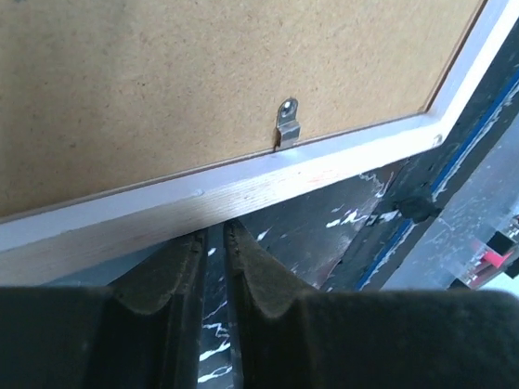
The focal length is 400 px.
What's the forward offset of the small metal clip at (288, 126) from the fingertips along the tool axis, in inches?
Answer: 0.6 inches.
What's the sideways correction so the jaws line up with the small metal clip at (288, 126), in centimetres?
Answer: Right: 2.6 centimetres.
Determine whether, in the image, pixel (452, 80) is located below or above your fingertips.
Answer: Above.
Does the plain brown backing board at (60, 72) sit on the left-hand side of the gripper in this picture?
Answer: Yes.
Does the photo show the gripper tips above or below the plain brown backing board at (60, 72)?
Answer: Below.
